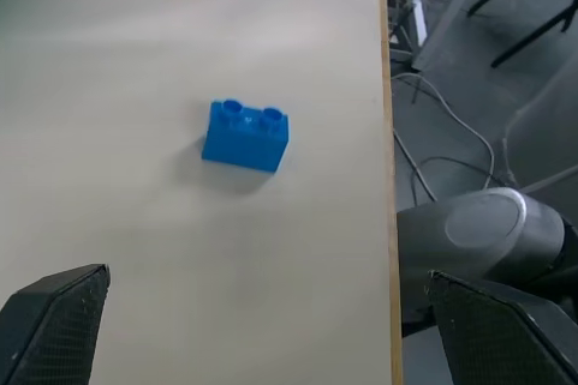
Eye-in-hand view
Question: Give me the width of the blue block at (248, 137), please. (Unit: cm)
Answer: 3.2

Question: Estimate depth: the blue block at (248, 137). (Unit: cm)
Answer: 18.4

